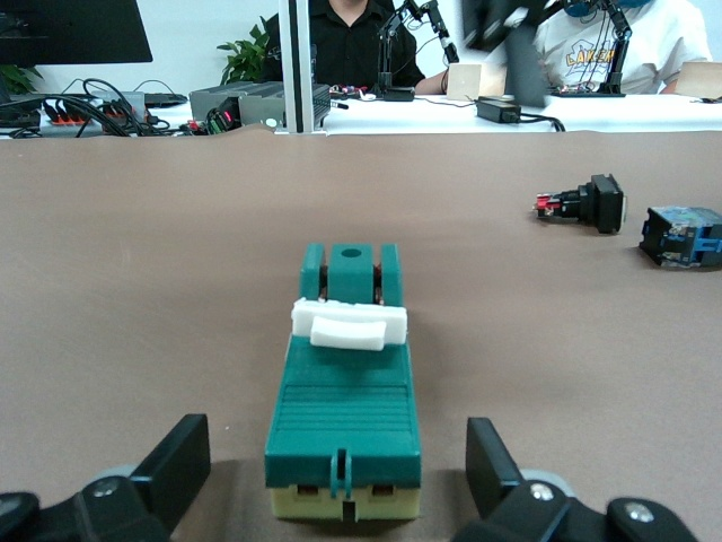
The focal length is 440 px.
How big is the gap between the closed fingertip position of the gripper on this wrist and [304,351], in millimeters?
38

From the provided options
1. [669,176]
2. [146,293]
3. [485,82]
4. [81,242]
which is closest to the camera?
[146,293]

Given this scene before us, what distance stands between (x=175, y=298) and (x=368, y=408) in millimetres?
160

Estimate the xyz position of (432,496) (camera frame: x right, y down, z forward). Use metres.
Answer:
(0.022, 0.071, 0.140)

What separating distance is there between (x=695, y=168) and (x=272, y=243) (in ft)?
1.66

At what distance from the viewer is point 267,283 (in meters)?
0.26

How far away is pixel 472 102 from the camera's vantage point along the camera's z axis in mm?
1214

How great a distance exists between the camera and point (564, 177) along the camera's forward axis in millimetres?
476

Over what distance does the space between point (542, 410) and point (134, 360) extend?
178 mm

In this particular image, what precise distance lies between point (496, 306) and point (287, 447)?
0.16 meters

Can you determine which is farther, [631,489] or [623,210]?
[623,210]

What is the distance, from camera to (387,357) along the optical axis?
0.15 metres

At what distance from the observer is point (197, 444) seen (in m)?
0.14

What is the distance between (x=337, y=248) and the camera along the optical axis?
195 mm

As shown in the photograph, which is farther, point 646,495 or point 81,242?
point 81,242

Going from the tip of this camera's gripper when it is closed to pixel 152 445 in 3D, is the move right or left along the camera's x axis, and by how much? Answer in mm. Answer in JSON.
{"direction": "left", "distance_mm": 66}

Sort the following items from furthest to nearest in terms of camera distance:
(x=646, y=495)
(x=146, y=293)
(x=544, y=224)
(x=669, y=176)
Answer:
1. (x=669, y=176)
2. (x=544, y=224)
3. (x=146, y=293)
4. (x=646, y=495)

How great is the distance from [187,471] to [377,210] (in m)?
0.28

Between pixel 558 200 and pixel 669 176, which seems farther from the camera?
pixel 669 176

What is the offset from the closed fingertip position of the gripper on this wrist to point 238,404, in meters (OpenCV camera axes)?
(-0.040, -0.010, 0.011)

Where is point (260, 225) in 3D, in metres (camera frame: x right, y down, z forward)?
(-0.083, -0.040, 0.348)

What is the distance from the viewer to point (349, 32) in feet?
5.04

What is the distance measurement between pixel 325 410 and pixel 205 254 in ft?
0.66

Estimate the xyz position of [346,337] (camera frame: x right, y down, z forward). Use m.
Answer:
(-0.006, 0.020, 0.141)

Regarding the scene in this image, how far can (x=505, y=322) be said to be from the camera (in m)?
0.23

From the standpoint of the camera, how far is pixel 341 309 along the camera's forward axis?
0.15 m

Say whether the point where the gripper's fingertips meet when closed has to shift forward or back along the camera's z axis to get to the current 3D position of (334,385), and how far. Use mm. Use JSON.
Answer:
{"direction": "back", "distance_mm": 22}
